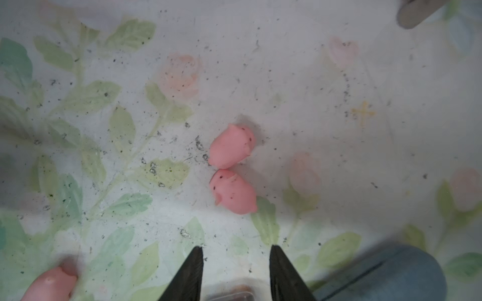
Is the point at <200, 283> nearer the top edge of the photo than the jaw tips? No.
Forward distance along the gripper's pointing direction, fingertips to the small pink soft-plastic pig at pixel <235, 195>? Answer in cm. Looks like 5.9 centimetres.
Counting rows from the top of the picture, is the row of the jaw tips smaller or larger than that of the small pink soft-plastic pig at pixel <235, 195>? The row number is larger for the jaw tips.
